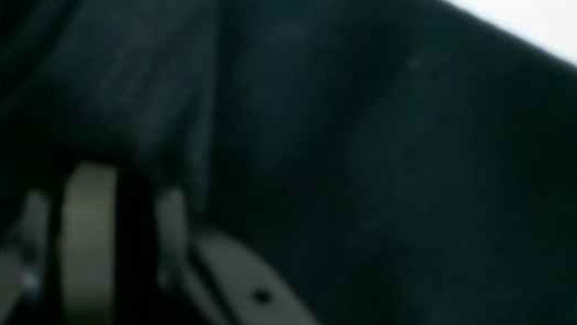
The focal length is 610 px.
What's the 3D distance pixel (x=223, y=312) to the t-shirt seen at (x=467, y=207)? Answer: ~2.8 inches
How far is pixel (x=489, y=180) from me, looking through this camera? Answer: Looks like 5.4 inches.
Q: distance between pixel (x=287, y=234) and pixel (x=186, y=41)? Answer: Approximately 1.8 inches.
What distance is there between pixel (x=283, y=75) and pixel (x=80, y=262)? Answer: That's roughly 2.3 inches.
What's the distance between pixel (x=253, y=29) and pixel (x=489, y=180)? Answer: Best guess: 2.2 inches.
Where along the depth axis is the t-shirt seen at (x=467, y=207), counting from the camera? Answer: 5.4 inches from the camera.
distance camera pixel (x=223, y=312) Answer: Maybe 3.2 inches.
